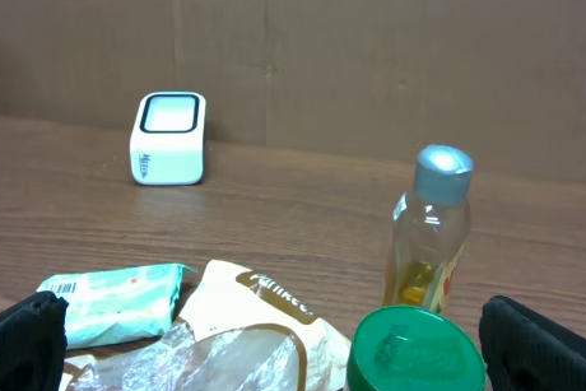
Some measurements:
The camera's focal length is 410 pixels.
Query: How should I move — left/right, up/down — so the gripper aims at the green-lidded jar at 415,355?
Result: right 6.6 cm, down 10.2 cm
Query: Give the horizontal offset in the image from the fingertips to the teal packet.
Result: left 12.3 cm
